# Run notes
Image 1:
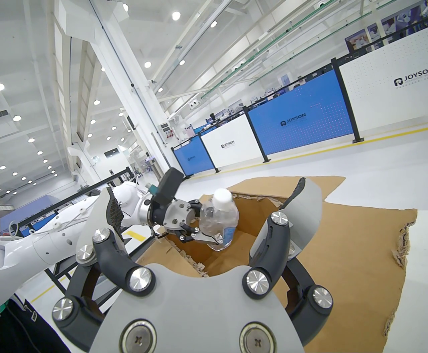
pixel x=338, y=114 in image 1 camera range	219 centimetres.
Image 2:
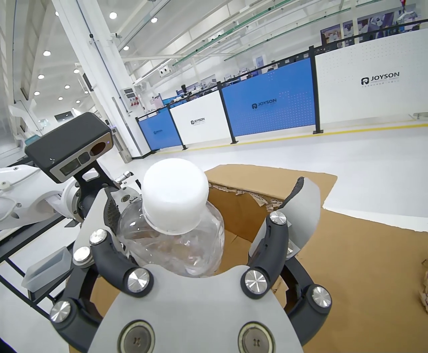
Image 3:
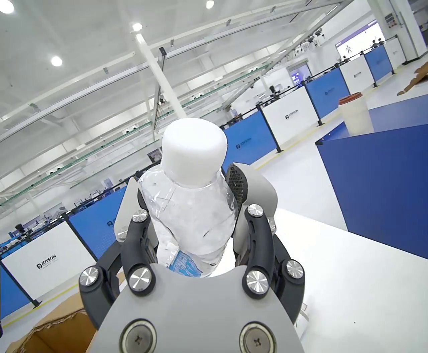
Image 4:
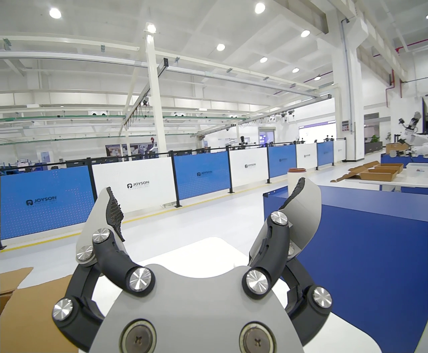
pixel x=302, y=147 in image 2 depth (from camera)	217 centimetres.
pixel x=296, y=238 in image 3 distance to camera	47 centimetres.
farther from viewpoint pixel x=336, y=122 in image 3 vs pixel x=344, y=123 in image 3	Pixel x=336, y=122 in image 3.
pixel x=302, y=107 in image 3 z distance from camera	335 centimetres.
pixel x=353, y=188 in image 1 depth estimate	140 centimetres.
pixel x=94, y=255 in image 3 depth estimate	279 centimetres.
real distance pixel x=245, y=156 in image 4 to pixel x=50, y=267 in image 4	363 centimetres.
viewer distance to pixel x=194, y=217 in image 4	268 centimetres.
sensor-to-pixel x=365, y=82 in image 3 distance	399 centimetres.
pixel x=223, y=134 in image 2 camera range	338 centimetres.
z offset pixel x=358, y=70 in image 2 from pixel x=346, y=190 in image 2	54 centimetres.
